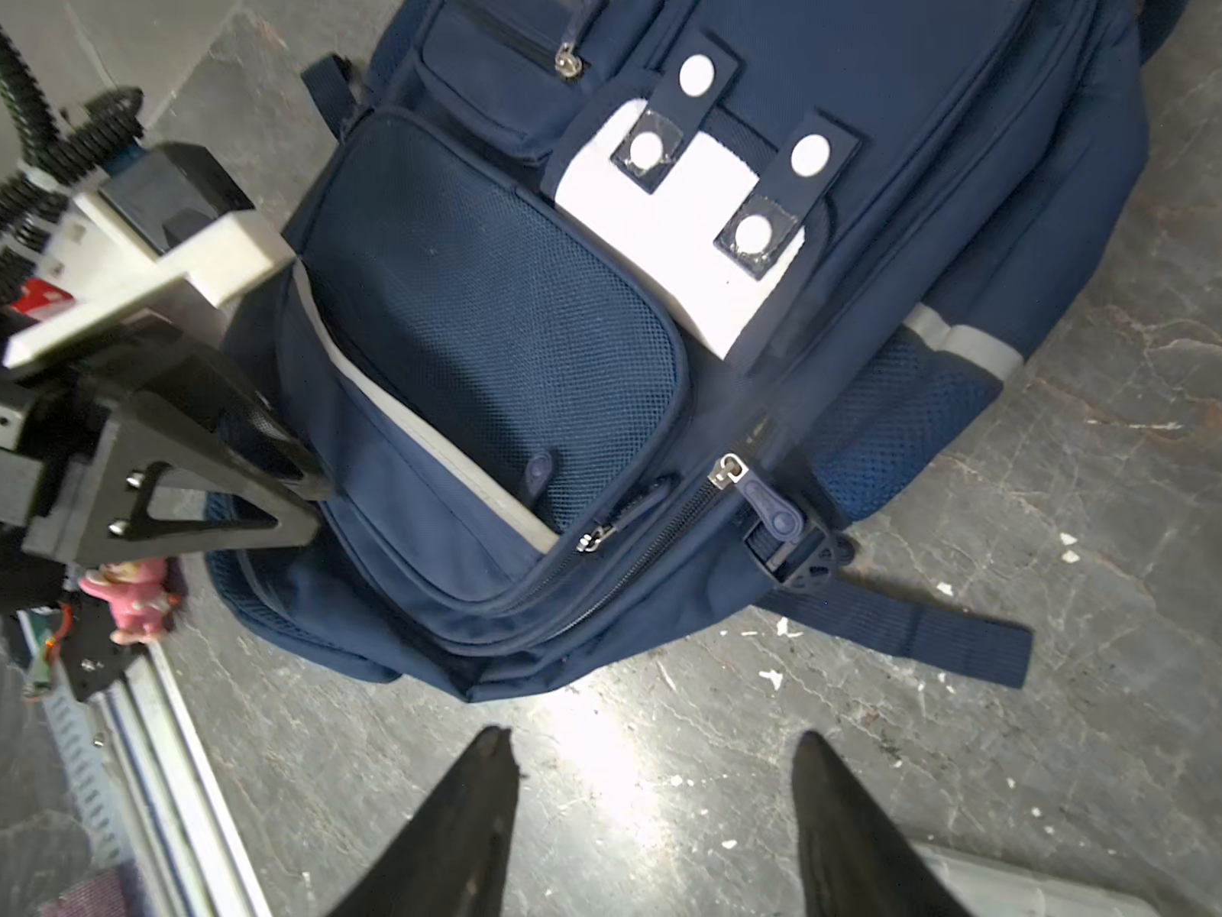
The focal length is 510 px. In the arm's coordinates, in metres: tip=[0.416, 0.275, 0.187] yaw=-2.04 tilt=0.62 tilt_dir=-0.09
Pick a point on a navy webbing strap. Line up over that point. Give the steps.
Navy webbing strap: at (974, 647)
Spot straight below the gripper: (727, 616)
Offset right in the image ≈ 0.105 m
Offset up in the image ≈ -0.016 m
Image right, in the arm's axes = (cos(yaw), sin(yaw)) = (cos(-2.04), sin(-2.04)) = (-0.452, -0.892)
Image up, in the arm's axes = (-sin(yaw), cos(yaw)) = (0.892, -0.452)
Move = offset right * image right + offset up * image up = 0.105 * (-0.452, -0.892) + (-0.016) * (0.892, -0.452) = (-0.062, -0.086) m
Goal = tip + move = (0.416, 0.275) + (-0.062, -0.086) = (0.354, 0.189) m
Distance to move = sqrt((-0.062)^2 + (-0.086)^2) = 0.106 m
Lined up before moving (within 0.02 m)? 0.106 >= 0.02, so no
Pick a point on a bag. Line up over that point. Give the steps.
Bag: at (694, 246)
Spot straight below the gripper: (727, 616)
Offset right in the image ≈ -0.010 m
Offset up in the image ≈ 0.145 m
Image right, in the arm's axes = (cos(yaw), sin(yaw)) = (cos(-2.04), sin(-2.04)) = (-0.452, -0.892)
Image up, in the arm's axes = (-sin(yaw), cos(yaw)) = (0.892, -0.452)
Move = offset right * image right + offset up * image up = -0.010 * (-0.452, -0.892) + 0.145 * (0.892, -0.452) = (0.134, -0.057) m
Goal = tip + move = (0.416, 0.275) + (0.134, -0.057) = (0.550, 0.218) m
Distance to move = sqrt(0.134^2 + (-0.057)^2) = 0.146 m
Lined up before moving (within 0.02 m)? 0.146 >= 0.02, so no
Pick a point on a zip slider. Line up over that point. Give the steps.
Zip slider: at (781, 517)
Spot straight below the gripper: (727, 616)
Offset right in the image ≈ 0.023 m
Offset up in the image ≈ 0.039 m
Image right, in the arm's axes = (cos(yaw), sin(yaw)) = (cos(-2.04), sin(-2.04)) = (-0.452, -0.892)
Image up, in the arm's axes = (-sin(yaw), cos(yaw)) = (0.892, -0.452)
Move = offset right * image right + offset up * image up = 0.023 * (-0.452, -0.892) + 0.039 * (0.892, -0.452) = (0.024, -0.038) m
Goal = tip + move = (0.416, 0.275) + (0.024, -0.038) = (0.440, 0.237) m
Distance to move = sqrt(0.024^2 + (-0.038)^2) = 0.045 m
Lined up before moving (within 0.02 m)? 0.045 >= 0.02, so no
